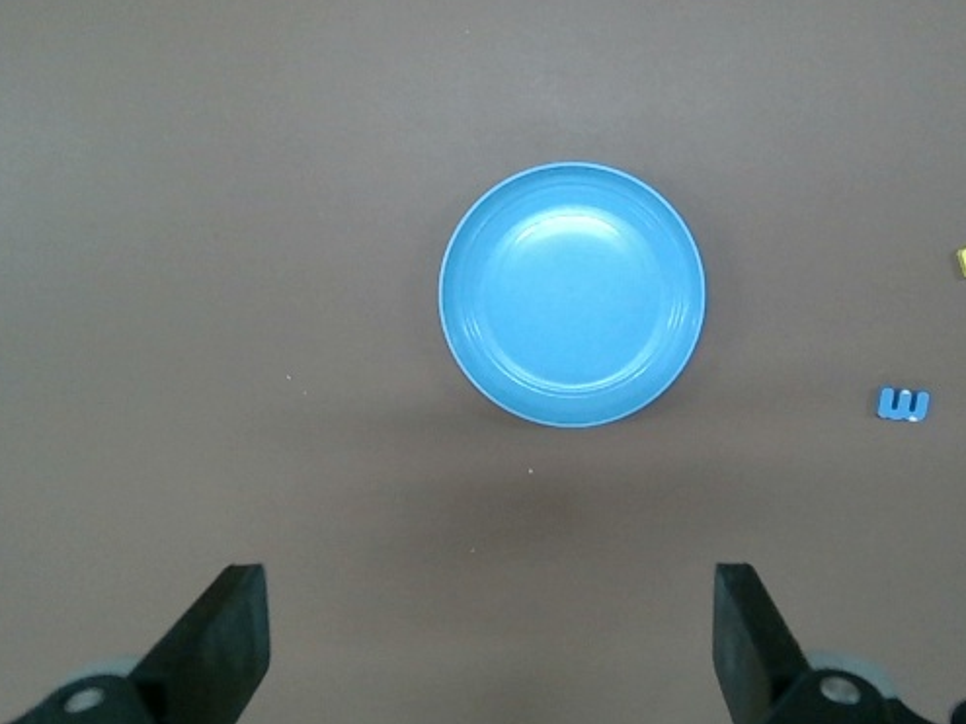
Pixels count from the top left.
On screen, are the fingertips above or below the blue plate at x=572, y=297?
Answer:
below
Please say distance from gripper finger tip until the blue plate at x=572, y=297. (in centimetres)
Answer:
approximately 42.2 centimetres
